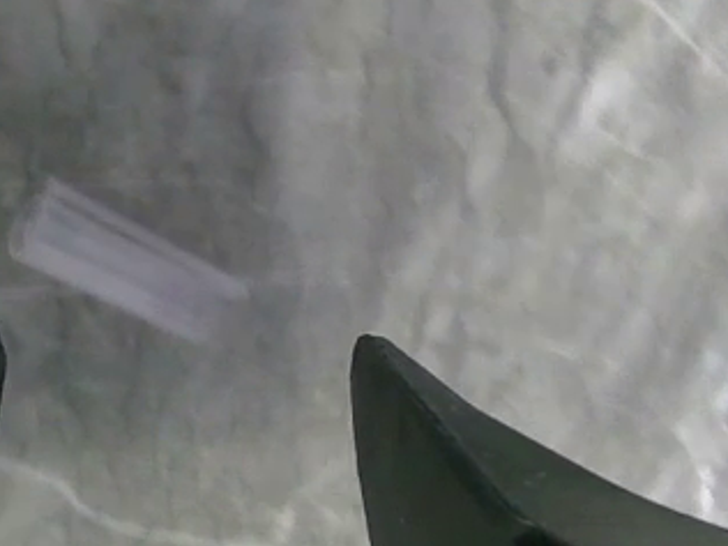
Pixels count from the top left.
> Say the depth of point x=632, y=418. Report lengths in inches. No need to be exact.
About 10 inches from the camera.
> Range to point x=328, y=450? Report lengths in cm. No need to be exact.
21 centimetres from the camera.
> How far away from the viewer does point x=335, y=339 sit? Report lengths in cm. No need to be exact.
Roughly 19 centimetres.
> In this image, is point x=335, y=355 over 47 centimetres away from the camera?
No.
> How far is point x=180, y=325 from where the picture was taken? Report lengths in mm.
The depth is 174 millimetres.
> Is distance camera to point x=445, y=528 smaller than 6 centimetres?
No.
